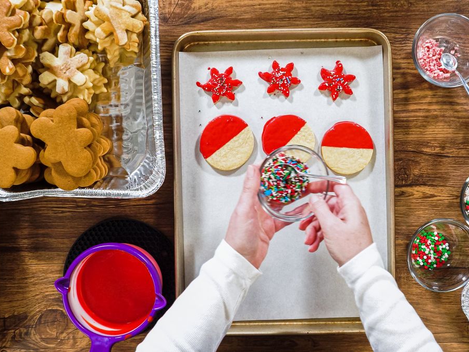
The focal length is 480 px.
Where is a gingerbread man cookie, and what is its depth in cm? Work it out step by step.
Pixel: (65, 140)
Opposite edges: (52, 112), (86, 173)
Span in the image = sqrt((86 - 52)^2 + (173 - 112)^2) = 70 px
True span: about 8.7 cm
Depth = focal length * true span / span in the image = 480 * 8.7 / 70 = 59.7 cm
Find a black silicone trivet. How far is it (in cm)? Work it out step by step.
Pixel: (134, 238)
Opposite edges: (90, 228), (174, 271)
Span in the image = sqrt((174 - 90)^2 + (271 - 228)^2) = 94 px
True span: about 14.3 cm
Depth = focal length * true span / span in the image = 480 * 14.3 / 94 = 73.0 cm
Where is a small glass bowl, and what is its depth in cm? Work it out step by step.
Pixel: (301, 202)
Opposite edges: (282, 220), (308, 148)
Span in the image = sqrt((308 - 282)^2 + (220 - 148)^2) = 77 px
True span: about 11.0 cm
Depth = focal length * true span / span in the image = 480 * 11.0 / 77 = 68.6 cm
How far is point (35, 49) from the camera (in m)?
0.619
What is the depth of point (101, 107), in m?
0.665
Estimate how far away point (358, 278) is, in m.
0.628
